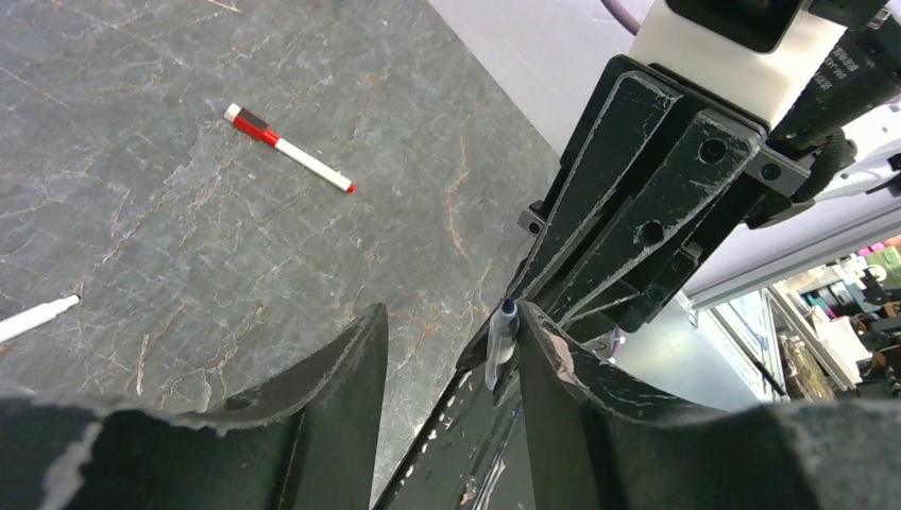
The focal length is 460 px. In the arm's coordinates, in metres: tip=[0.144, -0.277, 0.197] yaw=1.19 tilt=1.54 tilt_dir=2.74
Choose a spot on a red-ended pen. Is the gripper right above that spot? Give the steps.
Red-ended pen: pixel (245, 121)
Going straight down, the gripper lands at: (262, 444)
Gap right in the picture ≈ -0.076 m
Gap up in the picture ≈ 0.223 m
Picture right, in the arm's axes = (cos(yaw), sin(yaw)) = (cos(1.19), sin(1.19)) = (0.372, 0.928)
Picture up, in the arm's axes = (-sin(yaw), cos(yaw)) = (-0.928, 0.372)
Move = gap right · picture right + gap up · picture up = -0.076 · (0.372, 0.928) + 0.223 · (-0.928, 0.372) = (-0.235, 0.012) m
Goal = tip + move = (0.144, -0.277) + (-0.235, 0.012) = (-0.091, -0.265) m
Distance to move = √((-0.235)² + 0.012²) = 0.235 m
Lined up (within 0.02 m)? 0.235 ≥ 0.02, so no
